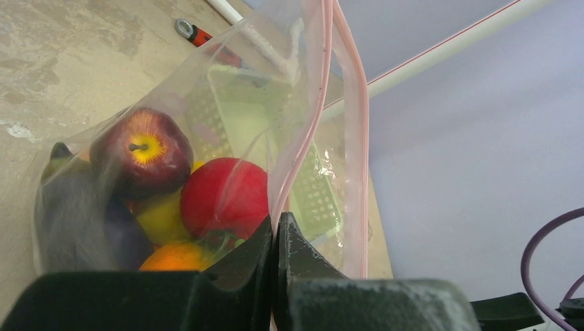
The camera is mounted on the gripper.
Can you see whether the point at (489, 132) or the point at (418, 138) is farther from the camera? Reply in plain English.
Comparing the point at (489, 132) with the point at (418, 138), the object at greater depth is the point at (418, 138).
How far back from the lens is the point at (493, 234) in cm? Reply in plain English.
The photo places the point at (493, 234) at a depth of 73.1 cm.
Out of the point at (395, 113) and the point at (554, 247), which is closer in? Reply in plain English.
Between the point at (395, 113) and the point at (554, 247), the lens is nearest to the point at (554, 247).
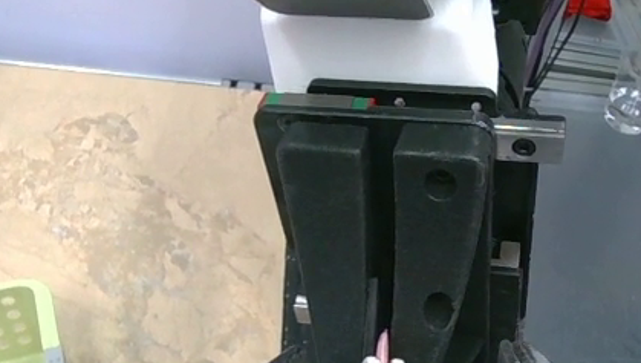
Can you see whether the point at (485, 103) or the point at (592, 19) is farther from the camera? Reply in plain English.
Comparing the point at (485, 103) with the point at (592, 19), the object at greater depth is the point at (592, 19).
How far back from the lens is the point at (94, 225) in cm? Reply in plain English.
The photo places the point at (94, 225) at a depth of 66.8 cm.
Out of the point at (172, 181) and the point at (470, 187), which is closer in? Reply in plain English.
Between the point at (172, 181) and the point at (470, 187), the lens is nearest to the point at (470, 187).
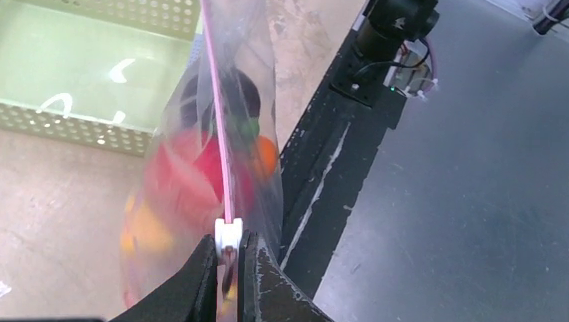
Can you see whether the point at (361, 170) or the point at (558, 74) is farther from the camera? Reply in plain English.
Comparing the point at (361, 170) with the point at (558, 74), the object at greater depth is the point at (558, 74).
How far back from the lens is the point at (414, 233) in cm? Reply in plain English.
The photo places the point at (414, 233) at a depth of 55.3 cm.
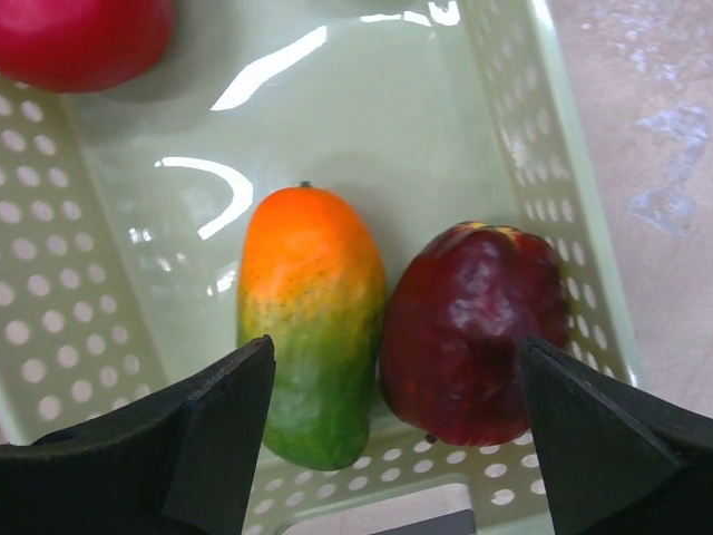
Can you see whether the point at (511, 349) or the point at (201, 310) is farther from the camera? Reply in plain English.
Comparing the point at (511, 349) with the point at (201, 310), the object at greater depth is the point at (201, 310).
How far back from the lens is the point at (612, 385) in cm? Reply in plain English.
The photo places the point at (612, 385) at a depth of 9.9 cm.
